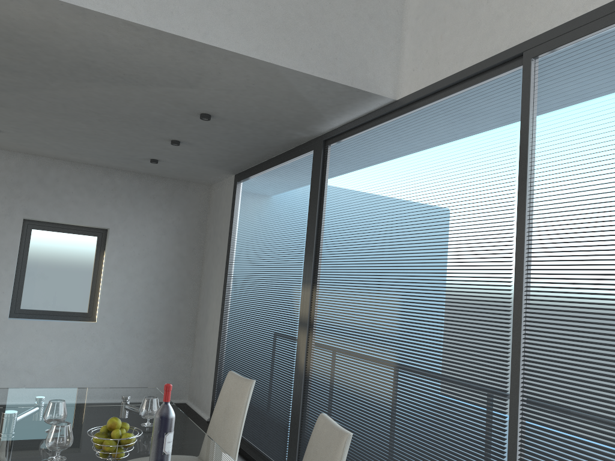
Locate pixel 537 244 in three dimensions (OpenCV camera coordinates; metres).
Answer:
(0.99, 0.06, 2.29)

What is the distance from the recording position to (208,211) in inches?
266

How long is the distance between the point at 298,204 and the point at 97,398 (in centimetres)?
216

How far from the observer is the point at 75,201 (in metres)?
6.06

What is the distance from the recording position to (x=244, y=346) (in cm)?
511

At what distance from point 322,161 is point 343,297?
1.13m

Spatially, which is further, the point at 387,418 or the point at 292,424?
the point at 292,424

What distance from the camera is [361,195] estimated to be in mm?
3636

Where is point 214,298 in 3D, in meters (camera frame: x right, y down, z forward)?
(-1.07, 0.78, 6.10)

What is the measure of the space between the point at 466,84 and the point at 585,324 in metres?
1.41

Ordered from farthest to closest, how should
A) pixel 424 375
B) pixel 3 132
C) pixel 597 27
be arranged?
pixel 3 132
pixel 424 375
pixel 597 27

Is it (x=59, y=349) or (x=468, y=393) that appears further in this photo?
(x=59, y=349)

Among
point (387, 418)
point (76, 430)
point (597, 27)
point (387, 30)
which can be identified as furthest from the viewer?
point (387, 30)

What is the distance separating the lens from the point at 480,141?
2.70 meters

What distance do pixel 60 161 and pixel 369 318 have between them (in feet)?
14.3

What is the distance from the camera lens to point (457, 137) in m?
2.86

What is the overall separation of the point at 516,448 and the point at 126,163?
4.96m

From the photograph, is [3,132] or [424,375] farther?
[3,132]

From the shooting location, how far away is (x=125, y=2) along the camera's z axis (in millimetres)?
2623

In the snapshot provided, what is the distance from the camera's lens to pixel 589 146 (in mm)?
2131

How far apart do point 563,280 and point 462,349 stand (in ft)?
2.09

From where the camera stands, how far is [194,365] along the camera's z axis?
6426mm

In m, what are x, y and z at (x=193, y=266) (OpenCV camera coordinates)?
(-1.43, 0.45, 6.64)
